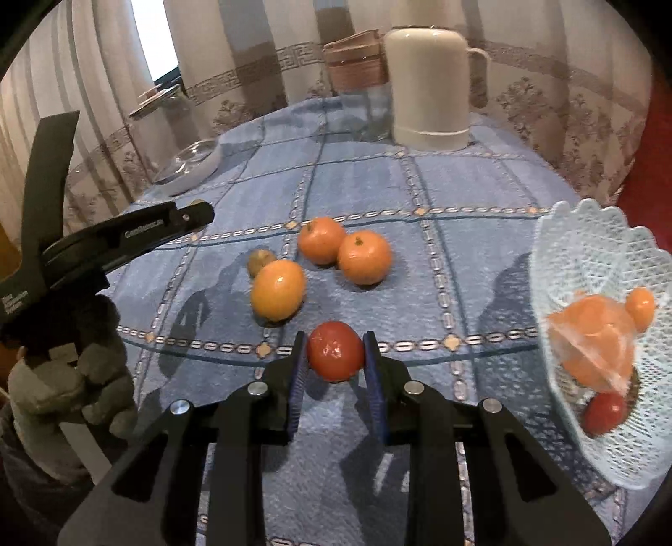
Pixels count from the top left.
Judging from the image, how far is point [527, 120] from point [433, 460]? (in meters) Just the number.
0.642
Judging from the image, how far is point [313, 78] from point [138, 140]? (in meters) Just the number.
0.384
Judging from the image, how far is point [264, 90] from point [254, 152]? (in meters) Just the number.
0.211
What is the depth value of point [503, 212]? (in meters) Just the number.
0.209
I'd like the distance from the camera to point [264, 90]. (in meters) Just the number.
0.469
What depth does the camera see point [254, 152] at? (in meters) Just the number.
0.417
